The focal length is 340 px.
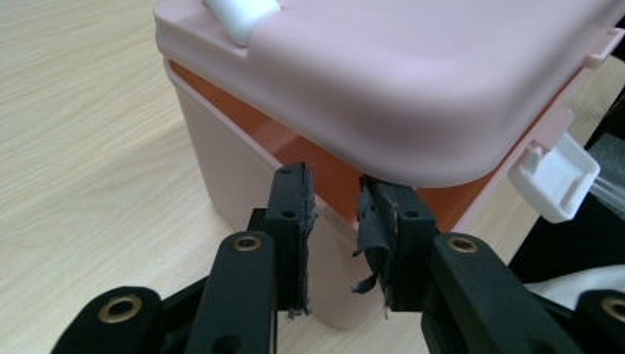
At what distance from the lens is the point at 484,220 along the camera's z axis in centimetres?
27.3

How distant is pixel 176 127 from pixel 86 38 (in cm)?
18.4

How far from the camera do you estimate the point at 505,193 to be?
0.29 m

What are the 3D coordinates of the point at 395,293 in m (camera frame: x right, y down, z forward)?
(0.019, 0.027, 0.080)

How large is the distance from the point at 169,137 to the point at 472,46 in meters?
0.27

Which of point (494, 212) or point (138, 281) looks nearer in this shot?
point (138, 281)

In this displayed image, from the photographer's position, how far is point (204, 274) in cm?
22.8

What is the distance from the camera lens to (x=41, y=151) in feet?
0.91

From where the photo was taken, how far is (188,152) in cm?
28.9

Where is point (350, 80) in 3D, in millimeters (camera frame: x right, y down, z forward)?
(9, -24, 84)

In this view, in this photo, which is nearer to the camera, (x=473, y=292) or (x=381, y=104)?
(x=473, y=292)

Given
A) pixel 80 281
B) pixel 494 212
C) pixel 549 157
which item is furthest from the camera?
pixel 494 212

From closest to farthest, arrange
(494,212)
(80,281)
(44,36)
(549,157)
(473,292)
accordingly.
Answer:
(473,292) → (549,157) → (80,281) → (494,212) → (44,36)

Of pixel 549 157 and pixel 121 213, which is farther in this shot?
pixel 121 213

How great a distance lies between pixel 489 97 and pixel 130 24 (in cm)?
43.6

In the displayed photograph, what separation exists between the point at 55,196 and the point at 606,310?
31.3 cm

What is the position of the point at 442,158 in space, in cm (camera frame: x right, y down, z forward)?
(3.2, -0.4, 8.5)

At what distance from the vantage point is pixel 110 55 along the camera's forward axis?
0.36 meters

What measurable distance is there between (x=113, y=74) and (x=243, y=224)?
23.8 cm

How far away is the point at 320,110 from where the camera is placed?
94 mm

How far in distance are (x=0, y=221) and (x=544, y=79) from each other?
1.095 feet

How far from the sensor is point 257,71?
0.10 meters

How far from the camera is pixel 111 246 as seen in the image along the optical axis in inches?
9.19
